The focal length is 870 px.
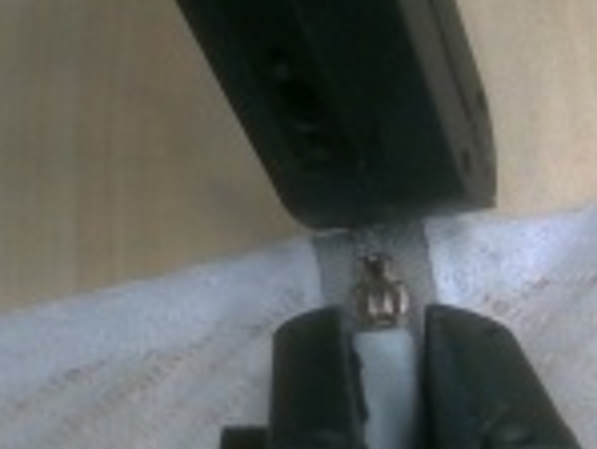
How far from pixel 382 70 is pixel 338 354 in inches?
1.20

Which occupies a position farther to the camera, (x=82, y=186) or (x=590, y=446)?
(x=82, y=186)

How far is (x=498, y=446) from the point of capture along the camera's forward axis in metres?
0.069

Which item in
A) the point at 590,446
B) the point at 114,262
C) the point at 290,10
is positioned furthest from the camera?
the point at 114,262

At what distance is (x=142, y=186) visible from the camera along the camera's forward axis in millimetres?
135

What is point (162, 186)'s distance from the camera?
13.4 centimetres

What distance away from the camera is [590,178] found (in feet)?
0.418

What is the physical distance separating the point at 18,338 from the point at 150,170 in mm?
32

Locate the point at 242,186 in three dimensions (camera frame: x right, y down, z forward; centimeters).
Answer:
(-0.8, -0.5, 13.3)

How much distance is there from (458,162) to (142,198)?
0.170 ft

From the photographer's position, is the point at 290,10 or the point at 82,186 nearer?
the point at 290,10

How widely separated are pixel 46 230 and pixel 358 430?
0.075 meters

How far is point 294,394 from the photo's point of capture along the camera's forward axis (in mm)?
78

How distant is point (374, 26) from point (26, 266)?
6.9cm

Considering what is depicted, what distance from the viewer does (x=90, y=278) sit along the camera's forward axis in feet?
0.425

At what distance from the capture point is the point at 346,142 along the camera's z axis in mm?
100

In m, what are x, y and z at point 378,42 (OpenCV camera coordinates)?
(0.008, -0.018, 0.091)

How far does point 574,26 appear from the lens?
0.138 metres

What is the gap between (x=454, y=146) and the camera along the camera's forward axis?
0.341ft

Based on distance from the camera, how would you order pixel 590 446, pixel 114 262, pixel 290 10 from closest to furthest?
pixel 290 10
pixel 590 446
pixel 114 262

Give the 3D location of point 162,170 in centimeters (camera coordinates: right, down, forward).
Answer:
(-2.1, -0.8, 13.6)

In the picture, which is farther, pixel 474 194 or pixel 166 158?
pixel 166 158
